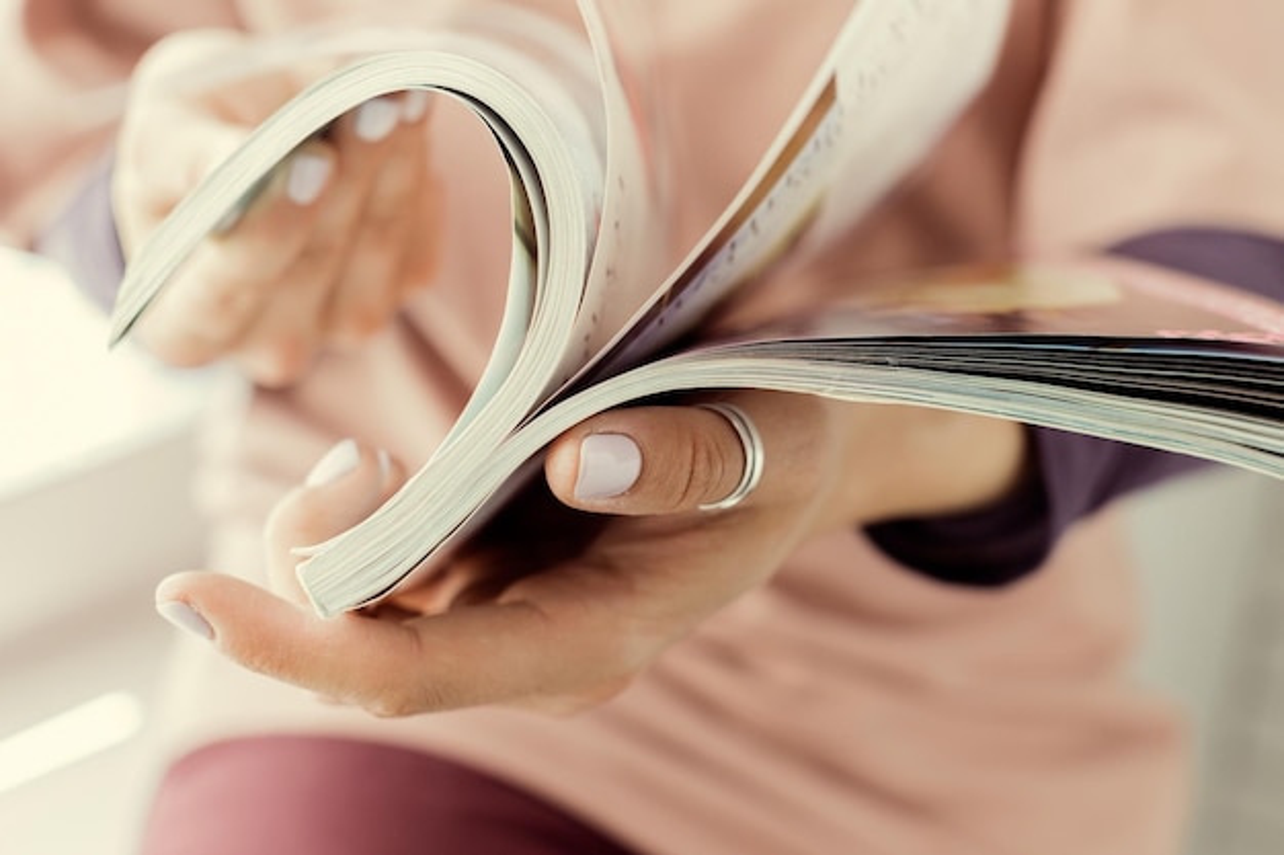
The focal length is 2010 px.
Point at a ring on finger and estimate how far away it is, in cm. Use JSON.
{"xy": [747, 450], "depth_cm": 42.4}
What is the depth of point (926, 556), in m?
0.61
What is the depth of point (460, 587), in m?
0.47
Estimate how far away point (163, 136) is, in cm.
52.5
